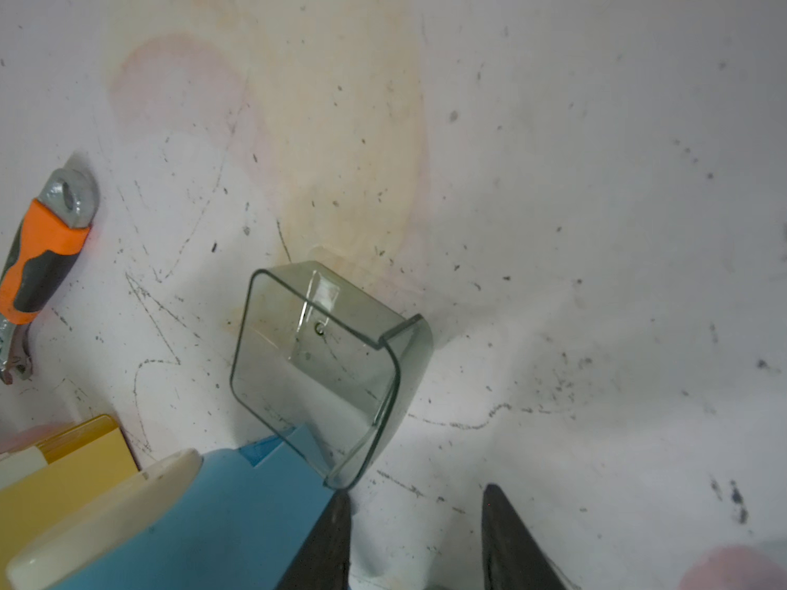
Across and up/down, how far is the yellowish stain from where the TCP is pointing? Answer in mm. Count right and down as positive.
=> (-29, -104)
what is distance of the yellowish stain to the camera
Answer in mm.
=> 113
